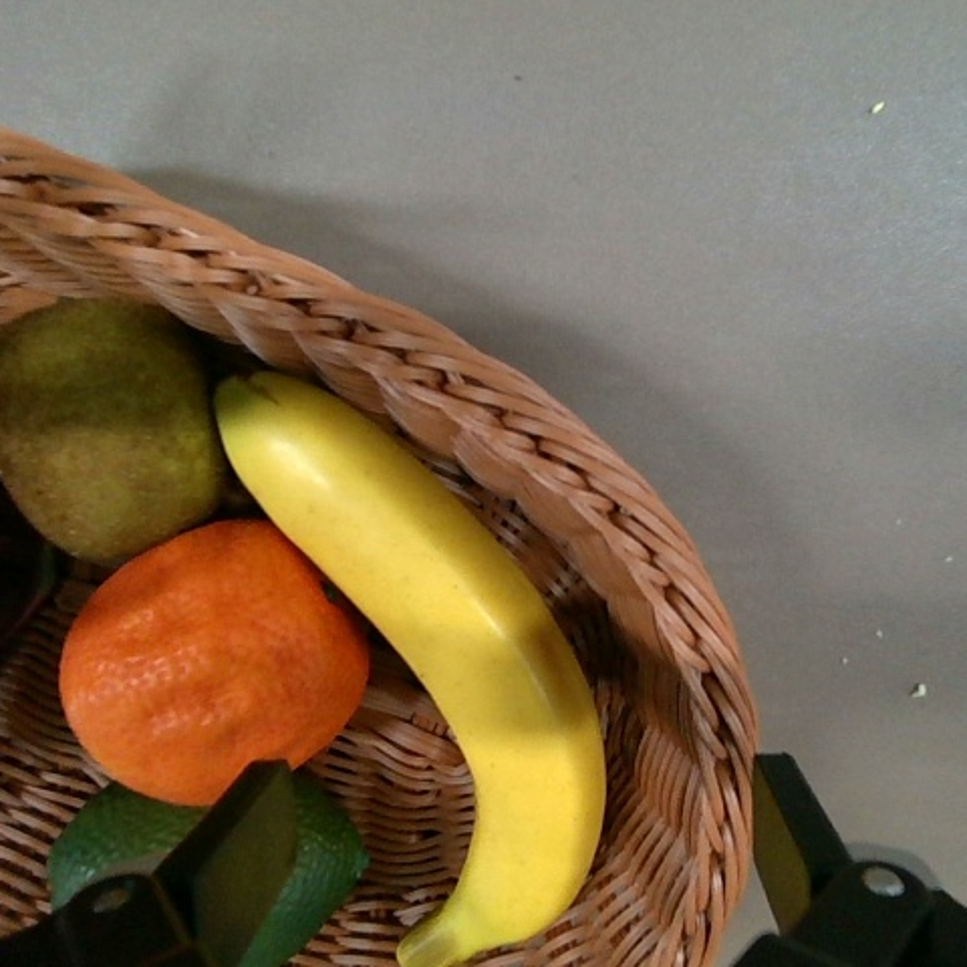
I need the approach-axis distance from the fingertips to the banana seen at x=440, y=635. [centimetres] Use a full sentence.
Only counting the approach direction, the banana seen at x=440, y=635 is forward of the fingertip plane by 3.7 centimetres.
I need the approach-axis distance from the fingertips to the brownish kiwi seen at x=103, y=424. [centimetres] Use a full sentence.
Only counting the approach direction, the brownish kiwi seen at x=103, y=424 is forward of the fingertip plane by 3.4 centimetres.
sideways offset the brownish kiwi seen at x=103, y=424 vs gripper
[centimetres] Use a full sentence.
The horizontal offset in the image from the tool tip to the brownish kiwi seen at x=103, y=424 is 10.3 centimetres to the left.
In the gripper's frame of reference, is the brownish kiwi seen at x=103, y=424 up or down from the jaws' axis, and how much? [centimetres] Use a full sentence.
The TCP, moving up or down in gripper coordinates to center on the brownish kiwi seen at x=103, y=424, needs to go 7.2 centimetres up.
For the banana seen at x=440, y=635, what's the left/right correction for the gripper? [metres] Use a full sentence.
The TCP must translate sideways to align with the banana seen at x=440, y=635, by 0.023 metres to the left.
